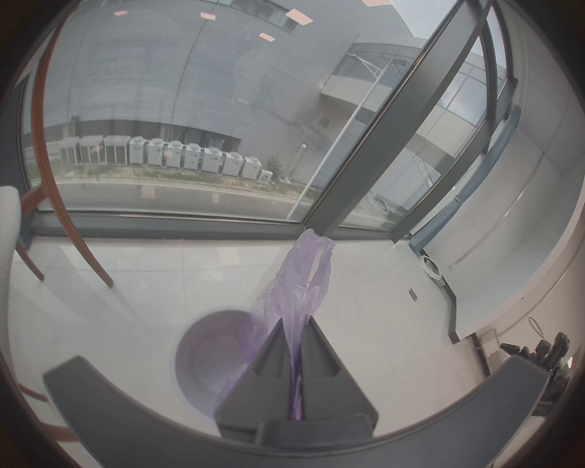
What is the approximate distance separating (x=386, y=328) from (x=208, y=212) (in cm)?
111.8

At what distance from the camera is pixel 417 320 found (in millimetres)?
943

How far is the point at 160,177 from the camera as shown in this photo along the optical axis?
1.426 feet

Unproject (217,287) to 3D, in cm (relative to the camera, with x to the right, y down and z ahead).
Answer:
(-26.7, 18.8, 51.6)

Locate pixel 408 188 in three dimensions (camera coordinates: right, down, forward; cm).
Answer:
(100.9, -39.7, 115.2)

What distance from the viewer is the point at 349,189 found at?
0.687m

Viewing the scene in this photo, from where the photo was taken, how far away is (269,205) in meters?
0.753

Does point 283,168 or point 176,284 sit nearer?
point 176,284

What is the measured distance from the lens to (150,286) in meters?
0.389

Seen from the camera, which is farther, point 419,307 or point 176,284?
point 419,307

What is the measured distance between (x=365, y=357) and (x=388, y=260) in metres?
1.003

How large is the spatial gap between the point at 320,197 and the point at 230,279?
589mm

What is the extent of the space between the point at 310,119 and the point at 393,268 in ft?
4.544

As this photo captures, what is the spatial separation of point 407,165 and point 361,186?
636 millimetres

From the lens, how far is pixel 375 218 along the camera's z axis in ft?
4.345

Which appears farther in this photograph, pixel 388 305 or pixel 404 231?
pixel 404 231

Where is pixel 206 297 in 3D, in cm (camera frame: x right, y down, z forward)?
(-28.8, 21.4, 47.2)

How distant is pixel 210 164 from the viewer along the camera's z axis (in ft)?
1.619

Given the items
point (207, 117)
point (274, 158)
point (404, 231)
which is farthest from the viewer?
point (404, 231)

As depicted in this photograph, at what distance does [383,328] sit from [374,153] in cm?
90.5

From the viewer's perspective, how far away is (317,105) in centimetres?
46.2

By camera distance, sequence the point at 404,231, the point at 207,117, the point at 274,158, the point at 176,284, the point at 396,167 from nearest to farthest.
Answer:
1. the point at 207,117
2. the point at 176,284
3. the point at 274,158
4. the point at 396,167
5. the point at 404,231

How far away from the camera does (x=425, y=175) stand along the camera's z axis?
110.3cm
